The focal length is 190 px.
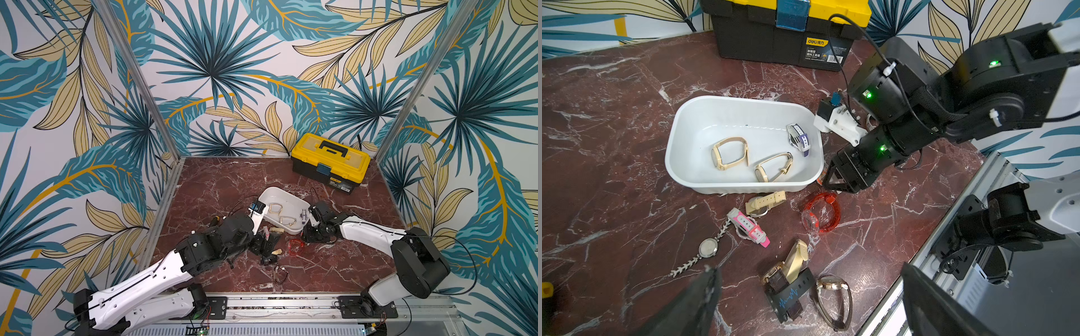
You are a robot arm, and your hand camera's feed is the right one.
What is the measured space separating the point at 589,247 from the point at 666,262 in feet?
0.339

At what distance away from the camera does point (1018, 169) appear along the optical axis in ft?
1.820

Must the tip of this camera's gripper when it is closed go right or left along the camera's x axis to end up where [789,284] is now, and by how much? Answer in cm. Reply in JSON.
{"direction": "left", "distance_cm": 2.9}

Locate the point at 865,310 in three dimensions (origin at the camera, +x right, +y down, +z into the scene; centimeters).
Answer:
(9.1, 22.3, 31.2)

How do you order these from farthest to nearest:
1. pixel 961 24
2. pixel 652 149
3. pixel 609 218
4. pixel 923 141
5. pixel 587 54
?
pixel 961 24 > pixel 587 54 > pixel 652 149 > pixel 609 218 > pixel 923 141

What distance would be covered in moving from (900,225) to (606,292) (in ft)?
1.567

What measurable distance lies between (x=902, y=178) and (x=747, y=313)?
1.293 feet

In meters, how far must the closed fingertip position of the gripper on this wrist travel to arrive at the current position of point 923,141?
0.206

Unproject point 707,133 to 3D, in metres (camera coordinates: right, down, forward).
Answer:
(-0.202, -0.063, 0.371)

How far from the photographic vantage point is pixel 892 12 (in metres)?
0.615

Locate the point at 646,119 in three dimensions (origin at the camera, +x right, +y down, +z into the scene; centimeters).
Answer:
(-31.3, -8.6, 36.0)

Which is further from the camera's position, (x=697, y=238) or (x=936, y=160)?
(x=936, y=160)

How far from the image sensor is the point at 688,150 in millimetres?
334

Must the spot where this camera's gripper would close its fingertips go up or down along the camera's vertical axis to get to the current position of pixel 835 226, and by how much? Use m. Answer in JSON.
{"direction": "down", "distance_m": 0.050}

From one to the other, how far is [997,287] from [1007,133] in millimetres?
397

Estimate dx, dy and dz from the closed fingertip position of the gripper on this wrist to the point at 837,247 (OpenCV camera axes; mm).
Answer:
(50, 87, 249)

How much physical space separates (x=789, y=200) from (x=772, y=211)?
3.6cm

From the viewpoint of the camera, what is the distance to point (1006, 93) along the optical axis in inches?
6.28

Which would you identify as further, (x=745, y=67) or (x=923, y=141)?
(x=745, y=67)

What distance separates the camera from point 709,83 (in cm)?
43.1

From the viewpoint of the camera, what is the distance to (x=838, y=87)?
1.735ft

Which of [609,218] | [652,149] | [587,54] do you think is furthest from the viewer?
[587,54]

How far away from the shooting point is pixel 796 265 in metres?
0.283

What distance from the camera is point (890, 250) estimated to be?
1.192 ft

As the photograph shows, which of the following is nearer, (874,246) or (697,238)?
(697,238)

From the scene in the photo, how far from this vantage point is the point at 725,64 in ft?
1.525
